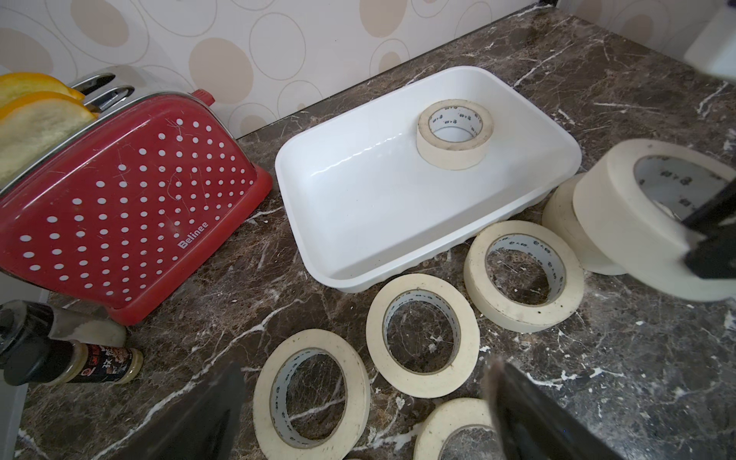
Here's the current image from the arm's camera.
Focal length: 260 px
Is it more than 0.13 meters from the camera to the surface at x=570, y=143? Answer yes or no.
Answer:
Yes
Is it more than 0.6 meters from the camera to the surface at x=624, y=400? Answer yes or no.
Answer:
No
Is it more than 0.25 meters from the camera to the surface at x=321, y=207? Answer yes or no.
Answer:
Yes
Is it more than 0.46 meters from the camera to the surface at x=372, y=421? Answer yes or no.
Answer:
No
